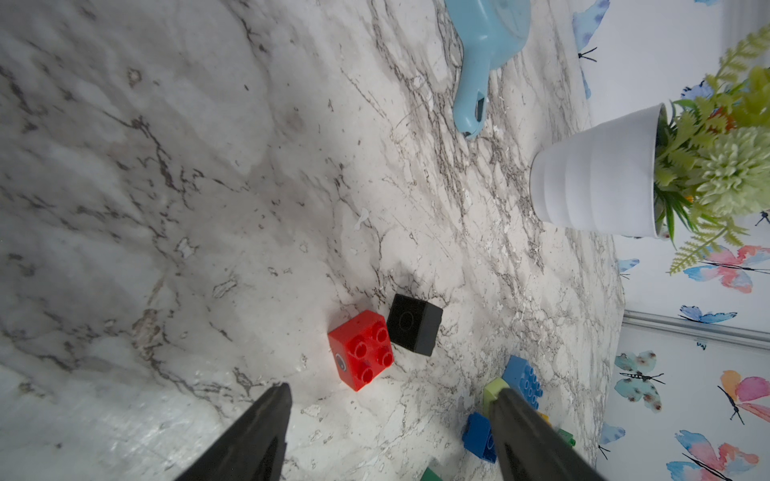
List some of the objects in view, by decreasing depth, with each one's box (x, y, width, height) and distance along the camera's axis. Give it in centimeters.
1. blue toy block: [501, 356, 42, 54]; 30.9 cm
2. blue toy block: [462, 412, 35, 51]; 25.6 cm
3. light blue plastic scoop: [445, 0, 86, 138]; 23.1 cm
4. black toy block: [387, 294, 56, 62]; 18.4 cm
5. red toy block: [328, 310, 66, 82]; 16.0 cm

